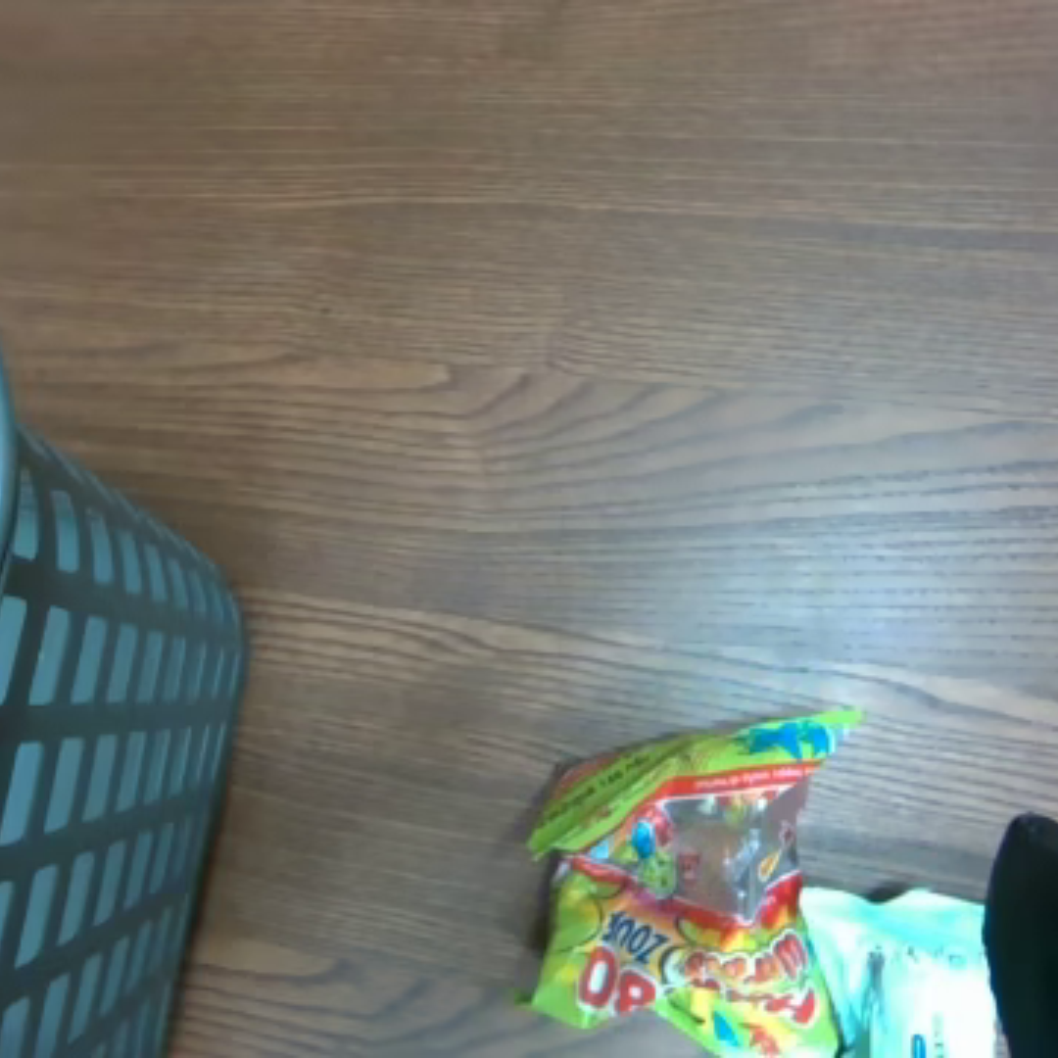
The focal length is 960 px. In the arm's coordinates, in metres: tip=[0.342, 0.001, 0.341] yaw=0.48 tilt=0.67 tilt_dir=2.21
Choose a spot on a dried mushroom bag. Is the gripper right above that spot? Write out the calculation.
Dried mushroom bag: at (680, 930)
Where the gripper would land: (562, 758)
Offset right in the picture ~ 0.047 m
Offset up in the picture ~ -0.066 m
Picture right, in the arm's axes = (cos(yaw), sin(yaw)) = (cos(0.48), sin(0.48)) = (0.887, 0.462)
Picture up, in the arm's axes = (-sin(yaw), cos(yaw)) = (-0.462, 0.887)
Move = offset right * picture right + offset up * picture up = 0.047 * (0.887, 0.462) + (-0.066) * (-0.462, 0.887) = (0.072, -0.037) m
Goal = tip + move = (0.342, 0.001) + (0.072, -0.037) = (0.414, -0.036) m
Length of the move = sqrt(0.072**2 + (-0.037)**2) = 0.081 m
Lined up (within 0.02 m)? 0.081 >= 0.02, so no
